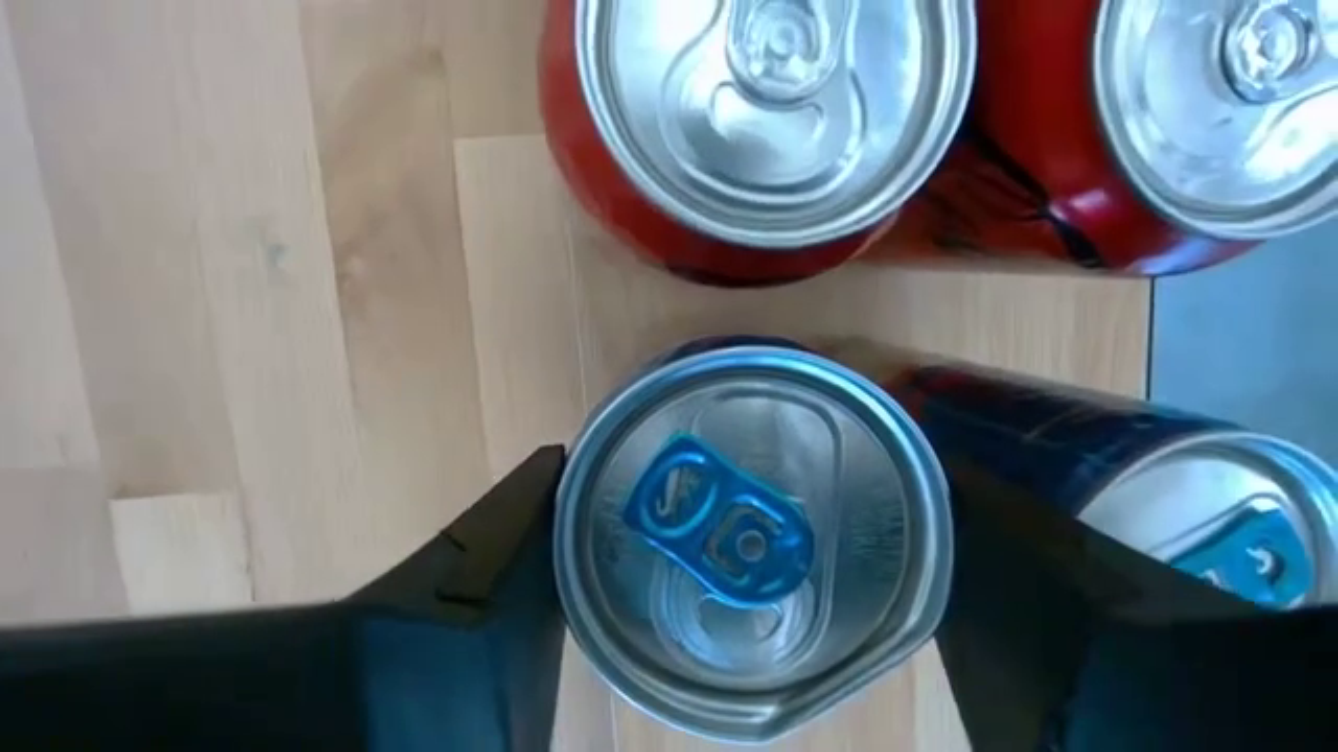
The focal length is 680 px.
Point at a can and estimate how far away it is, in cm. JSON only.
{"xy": [755, 529], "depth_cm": 8.2}
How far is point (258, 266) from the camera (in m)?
0.241
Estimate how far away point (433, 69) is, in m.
0.235
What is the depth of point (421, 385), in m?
0.252
